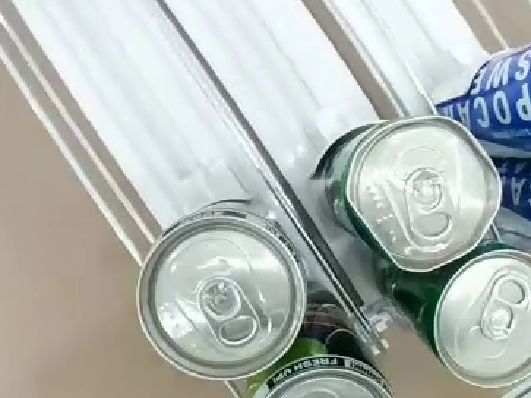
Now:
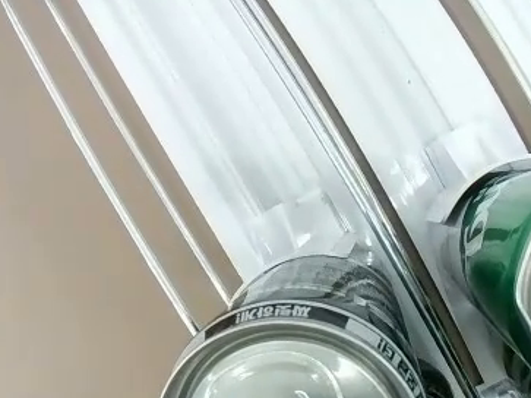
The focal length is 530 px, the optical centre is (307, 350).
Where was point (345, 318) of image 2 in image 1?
[245, 214]
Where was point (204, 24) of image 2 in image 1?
[130, 40]
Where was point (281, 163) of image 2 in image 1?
[193, 145]
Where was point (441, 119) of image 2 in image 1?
[314, 103]
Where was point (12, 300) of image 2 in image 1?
out of view
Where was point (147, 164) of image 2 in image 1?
[87, 153]
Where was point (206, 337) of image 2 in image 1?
[166, 233]
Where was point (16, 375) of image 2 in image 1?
out of view
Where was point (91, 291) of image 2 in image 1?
[44, 260]
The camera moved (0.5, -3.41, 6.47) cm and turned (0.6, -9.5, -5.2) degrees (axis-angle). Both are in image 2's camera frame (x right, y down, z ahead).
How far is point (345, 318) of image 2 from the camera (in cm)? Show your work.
Match in image 1: (245, 214)
Lens distortion: small
Corrected for the turn = (245, 214) rotated by (-0.6, 9.5, 5.2) degrees = (345, 219)
Parallax in y = 219 - 318 = -99 px
Pixels from centre = 219 - 350 = -131 px
Depth = (focal length · move down - pixels from centre · move ahead) / parallax = (530 · (-3.41) - (-131) · 6.47) / (-99) = (-1807.3 - (-847.57)) / (-99) = -959.73 / (-99) = 9.7 cm
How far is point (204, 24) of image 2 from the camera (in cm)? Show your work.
Match in image 1: (130, 40)
Lens distortion: too large to triangulate
Estimated depth ≈ 20.1 cm
